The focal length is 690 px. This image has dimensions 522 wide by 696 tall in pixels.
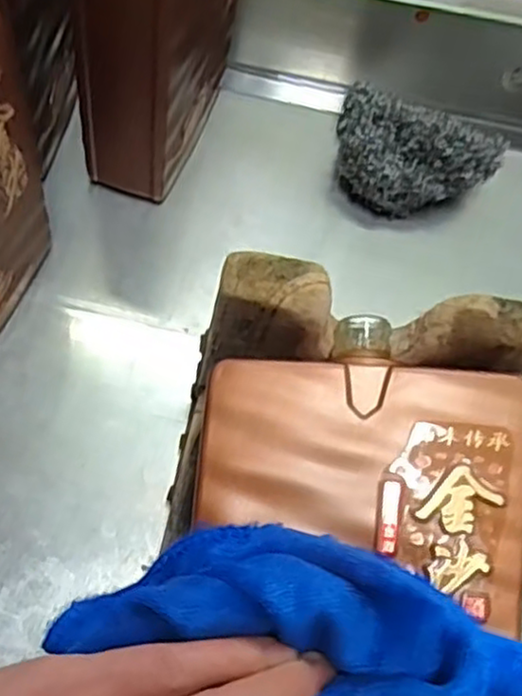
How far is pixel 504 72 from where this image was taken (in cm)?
51.1

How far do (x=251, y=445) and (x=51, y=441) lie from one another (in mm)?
151

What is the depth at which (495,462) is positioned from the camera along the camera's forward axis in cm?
24.6

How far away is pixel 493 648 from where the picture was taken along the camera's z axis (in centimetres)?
21.5

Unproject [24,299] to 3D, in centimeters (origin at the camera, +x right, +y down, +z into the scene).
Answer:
(-13.7, -2.7, 39.2)

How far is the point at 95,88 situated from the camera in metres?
0.38

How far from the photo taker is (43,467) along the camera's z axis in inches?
13.61

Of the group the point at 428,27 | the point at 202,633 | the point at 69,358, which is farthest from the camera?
the point at 428,27

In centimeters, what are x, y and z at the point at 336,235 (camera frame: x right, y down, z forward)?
(4.2, -6.4, 45.0)

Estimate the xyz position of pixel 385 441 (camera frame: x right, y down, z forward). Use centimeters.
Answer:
(4.2, 3.4, 25.0)

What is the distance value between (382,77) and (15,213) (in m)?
0.28

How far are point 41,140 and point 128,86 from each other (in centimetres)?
7.9

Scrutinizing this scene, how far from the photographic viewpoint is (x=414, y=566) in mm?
238

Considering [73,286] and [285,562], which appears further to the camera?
[73,286]

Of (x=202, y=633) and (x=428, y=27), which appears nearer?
(x=202, y=633)

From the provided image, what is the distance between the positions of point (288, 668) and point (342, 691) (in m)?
0.02

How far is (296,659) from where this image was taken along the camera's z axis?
207mm

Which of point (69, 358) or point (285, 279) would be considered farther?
point (69, 358)

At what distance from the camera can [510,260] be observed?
0.46 meters

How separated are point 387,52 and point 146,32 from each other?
0.688 feet

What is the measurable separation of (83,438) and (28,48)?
0.20 meters

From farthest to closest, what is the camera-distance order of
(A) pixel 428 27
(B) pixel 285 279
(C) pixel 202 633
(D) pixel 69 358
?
(A) pixel 428 27
(D) pixel 69 358
(B) pixel 285 279
(C) pixel 202 633

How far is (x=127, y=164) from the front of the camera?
1.360 feet
